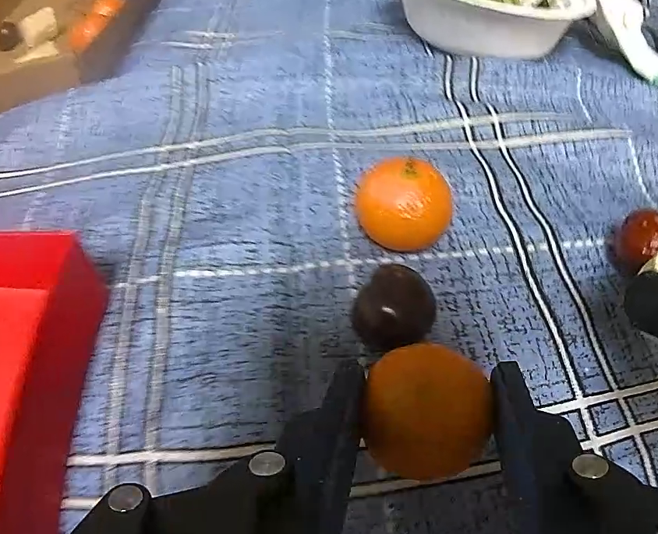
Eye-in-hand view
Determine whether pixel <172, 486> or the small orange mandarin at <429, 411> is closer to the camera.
small orange mandarin at <429, 411>

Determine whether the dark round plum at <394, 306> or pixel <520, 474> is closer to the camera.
pixel <520, 474>

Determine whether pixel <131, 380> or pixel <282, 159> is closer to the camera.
pixel <131, 380>

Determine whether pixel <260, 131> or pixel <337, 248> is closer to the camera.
pixel <337, 248>

